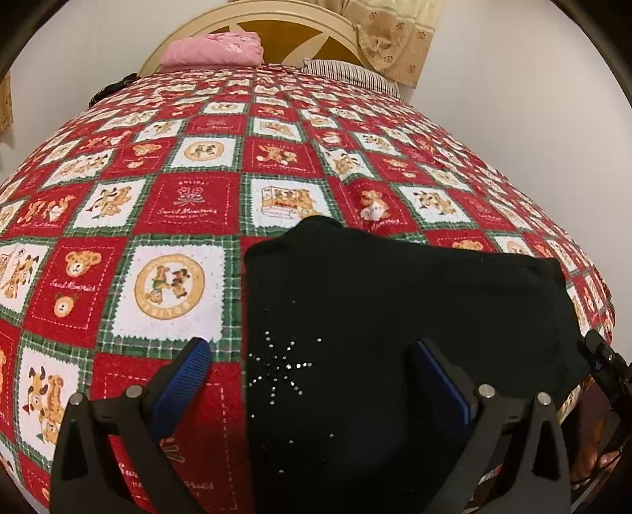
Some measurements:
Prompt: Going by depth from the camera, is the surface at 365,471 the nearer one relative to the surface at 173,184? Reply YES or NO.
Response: YES

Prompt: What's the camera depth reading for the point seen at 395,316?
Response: About 4.6 inches

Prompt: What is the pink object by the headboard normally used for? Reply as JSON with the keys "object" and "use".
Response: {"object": "pillow", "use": "resting the head on while sleeping"}

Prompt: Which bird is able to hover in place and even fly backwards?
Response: The hummingbird

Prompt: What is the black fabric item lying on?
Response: A bed with a patchwork-patterned cover

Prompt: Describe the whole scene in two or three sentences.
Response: A bed with a red, white and green patchwork-patterned cover, decorated with teddy bears, fills most of the view. A black piece of fabric with shiny silver dots lies at the near end, with dark gripper jaws in front of it. Pillows rest by a curved headboard at the far end, next to pale walls and a patterned curtain.

